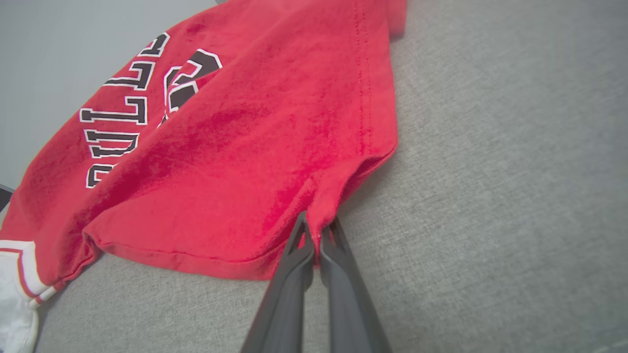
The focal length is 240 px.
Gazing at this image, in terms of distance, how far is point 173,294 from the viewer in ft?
0.474

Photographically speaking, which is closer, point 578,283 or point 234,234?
point 578,283

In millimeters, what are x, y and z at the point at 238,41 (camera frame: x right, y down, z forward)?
(-59, -120, 187)

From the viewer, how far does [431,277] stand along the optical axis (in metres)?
0.099

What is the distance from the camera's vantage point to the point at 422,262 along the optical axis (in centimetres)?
10.2

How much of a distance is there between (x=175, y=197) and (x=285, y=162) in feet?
0.245

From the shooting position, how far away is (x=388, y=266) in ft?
0.349

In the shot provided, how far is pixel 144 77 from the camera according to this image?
0.204 meters

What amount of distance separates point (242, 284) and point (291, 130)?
0.282 feet

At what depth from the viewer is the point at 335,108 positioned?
13.3 cm

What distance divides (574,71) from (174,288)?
23.6 centimetres

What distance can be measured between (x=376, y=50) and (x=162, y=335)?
0.677ft

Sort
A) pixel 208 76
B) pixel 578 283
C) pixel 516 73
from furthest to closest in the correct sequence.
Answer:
pixel 208 76, pixel 516 73, pixel 578 283

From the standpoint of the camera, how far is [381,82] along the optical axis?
13.2 cm

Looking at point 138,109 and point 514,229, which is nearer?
point 514,229

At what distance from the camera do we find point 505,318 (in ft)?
0.282

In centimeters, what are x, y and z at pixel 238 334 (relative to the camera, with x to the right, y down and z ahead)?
(-3.6, 6.7, 11.5)

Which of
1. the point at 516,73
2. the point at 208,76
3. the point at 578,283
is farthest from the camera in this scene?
the point at 208,76

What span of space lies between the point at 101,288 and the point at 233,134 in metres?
0.153

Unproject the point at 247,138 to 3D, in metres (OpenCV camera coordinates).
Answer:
(-0.039, -0.033, 0.141)

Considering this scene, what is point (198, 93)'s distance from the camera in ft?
0.466

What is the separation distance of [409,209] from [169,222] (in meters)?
0.135
